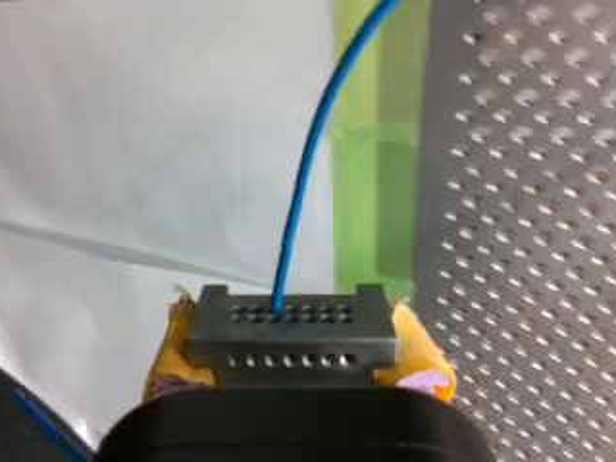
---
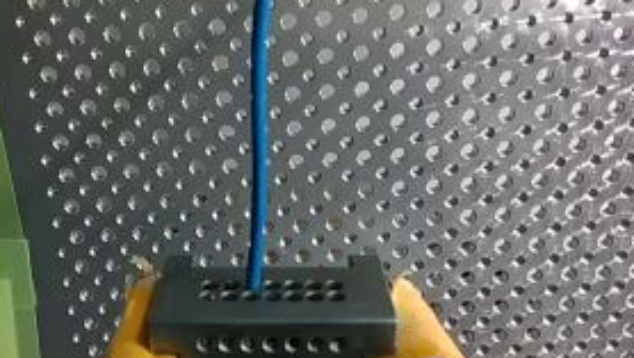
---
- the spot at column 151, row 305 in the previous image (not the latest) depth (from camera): 47 centimetres.
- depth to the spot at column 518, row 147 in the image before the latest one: 32 centimetres.
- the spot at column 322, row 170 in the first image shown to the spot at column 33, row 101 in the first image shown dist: 22 centimetres.
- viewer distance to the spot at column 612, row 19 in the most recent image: 39 centimetres.
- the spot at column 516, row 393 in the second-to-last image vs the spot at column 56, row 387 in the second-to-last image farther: The spot at column 56, row 387 in the second-to-last image.
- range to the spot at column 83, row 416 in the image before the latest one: 61 centimetres.
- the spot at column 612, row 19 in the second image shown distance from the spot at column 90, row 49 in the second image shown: 29 centimetres.
